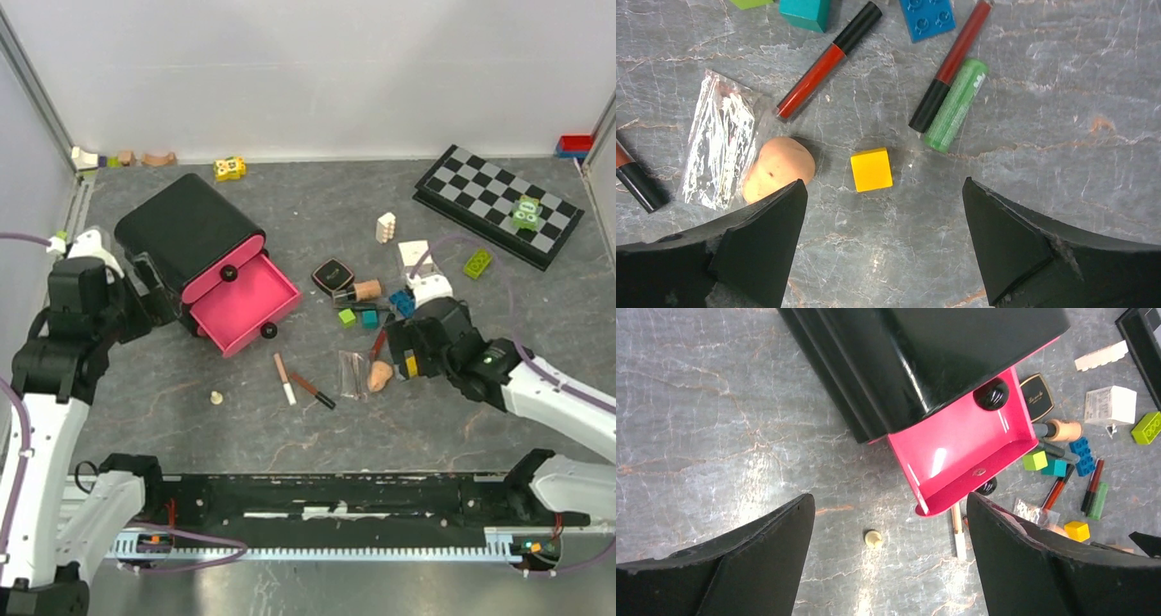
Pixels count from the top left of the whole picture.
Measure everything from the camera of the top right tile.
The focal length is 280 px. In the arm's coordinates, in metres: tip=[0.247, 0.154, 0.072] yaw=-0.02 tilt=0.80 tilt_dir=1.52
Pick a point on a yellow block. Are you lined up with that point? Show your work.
Yellow block: at (871, 169)
Going straight down, the gripper lands at: (882, 174)
Offset right in the image ≈ -0.008 m
Offset up in the image ≈ 0.004 m
Image right, in the arm's axes = (cos(yaw), sin(yaw)) = (cos(-0.02), sin(-0.02)) = (1.000, -0.020)
Image up, in the arm's axes = (-sin(yaw), cos(yaw)) = (0.020, 1.000)
Move = offset right * image right + offset up * image up = -0.008 * (1.000, -0.020) + 0.004 * (0.020, 1.000) = (-0.008, 0.004) m
Target = tip + move = (0.247, 0.154) + (-0.008, 0.004) = (0.239, 0.158) m
Length of the move = sqrt((-0.008)^2 + 0.004^2) = 0.009 m
Lined up (within 0.02 m)? 0.009 < 0.02, so yes
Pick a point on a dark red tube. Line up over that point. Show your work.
Dark red tube: at (951, 64)
Going straight down, the gripper lands at: (882, 174)
Offset right in the image ≈ 0.048 m
Offset up in the image ≈ 0.076 m
Image right, in the arm's axes = (cos(yaw), sin(yaw)) = (cos(-0.02), sin(-0.02)) = (1.000, -0.020)
Image up, in the arm's axes = (-sin(yaw), cos(yaw)) = (0.020, 1.000)
Move = offset right * image right + offset up * image up = 0.048 * (1.000, -0.020) + 0.076 * (0.020, 1.000) = (0.050, 0.075) m
Target = tip + move = (0.247, 0.154) + (0.050, 0.075) = (0.297, 0.229) m
Length of the move = sqrt(0.050^2 + 0.075^2) = 0.090 m
Lined up before the move (within 0.02 m)? 0.090 >= 0.02, so no
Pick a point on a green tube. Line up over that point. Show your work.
Green tube: at (955, 106)
Going straight down, the gripper lands at: (882, 174)
Offset right in the image ≈ 0.051 m
Offset up in the image ≈ 0.047 m
Image right, in the arm's axes = (cos(yaw), sin(yaw)) = (cos(-0.02), sin(-0.02)) = (1.000, -0.020)
Image up, in the arm's axes = (-sin(yaw), cos(yaw)) = (0.020, 1.000)
Move = offset right * image right + offset up * image up = 0.051 * (1.000, -0.020) + 0.047 * (0.020, 1.000) = (0.052, 0.046) m
Target = tip + move = (0.247, 0.154) + (0.052, 0.046) = (0.299, 0.200) m
Length of the move = sqrt(0.052^2 + 0.046^2) = 0.069 m
Lined up before the move (within 0.02 m)? 0.069 >= 0.02, so no
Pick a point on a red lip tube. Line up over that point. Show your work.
Red lip tube: at (829, 61)
Going straight down, the gripper lands at: (882, 174)
Offset right in the image ≈ -0.037 m
Offset up in the image ≈ 0.078 m
Image right, in the arm's axes = (cos(yaw), sin(yaw)) = (cos(-0.02), sin(-0.02)) = (1.000, -0.020)
Image up, in the arm's axes = (-sin(yaw), cos(yaw)) = (0.020, 1.000)
Move = offset right * image right + offset up * image up = -0.037 * (1.000, -0.020) + 0.078 * (0.020, 1.000) = (-0.035, 0.079) m
Target = tip + move = (0.247, 0.154) + (-0.035, 0.079) = (0.212, 0.233) m
Length of the move = sqrt((-0.035)^2 + 0.079^2) = 0.086 m
Lined up before the move (within 0.02 m)? 0.086 >= 0.02, so no
